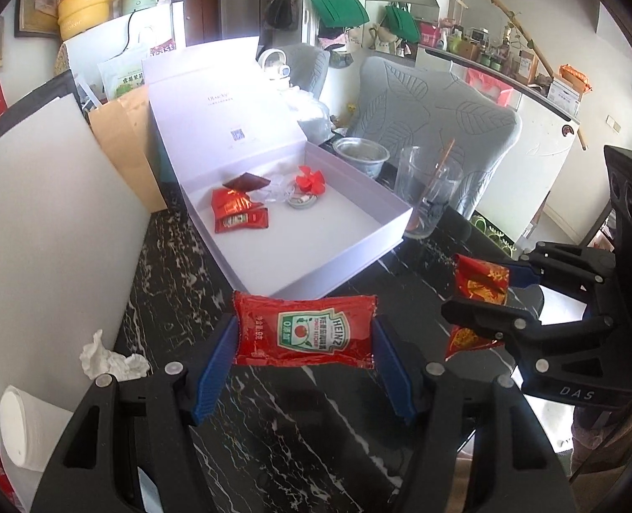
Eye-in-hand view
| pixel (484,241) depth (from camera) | 14.4 inches. |
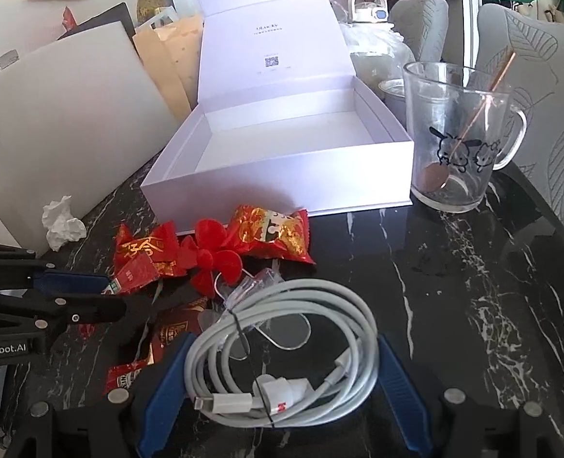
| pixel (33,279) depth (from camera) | 5.8 inches. |
